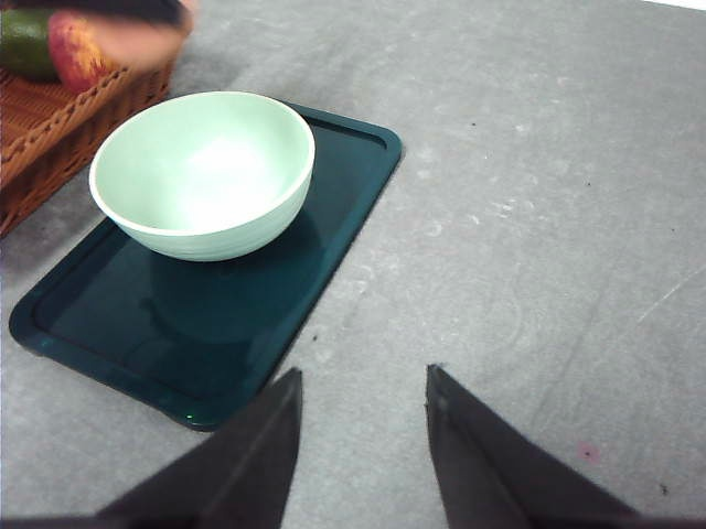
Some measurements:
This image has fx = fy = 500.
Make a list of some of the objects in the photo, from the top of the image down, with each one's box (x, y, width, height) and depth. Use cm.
green avocado: [0, 9, 57, 73], 40.6 cm
red apple: [49, 10, 67, 84], 37.1 cm
brown wicker basket: [0, 64, 172, 174], 32.2 cm
light green bowl: [89, 91, 225, 170], 34.8 cm
dark green tray: [10, 105, 392, 325], 29.1 cm

